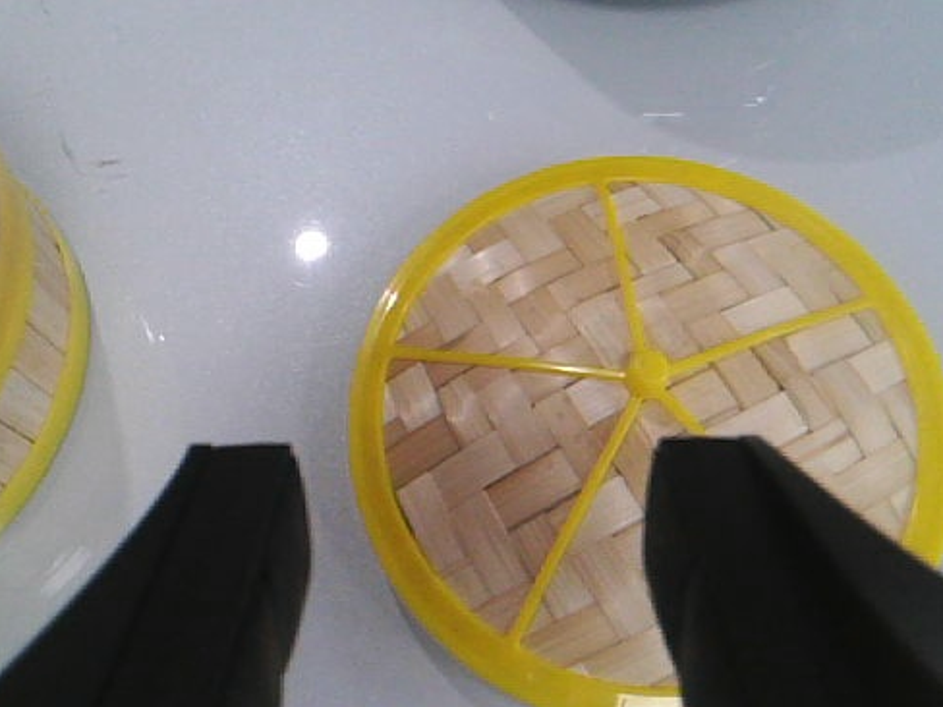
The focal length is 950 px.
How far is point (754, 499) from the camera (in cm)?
9.2
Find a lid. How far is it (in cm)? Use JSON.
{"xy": [609, 306], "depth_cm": 35.9}
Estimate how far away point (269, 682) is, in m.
0.089
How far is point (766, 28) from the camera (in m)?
0.464
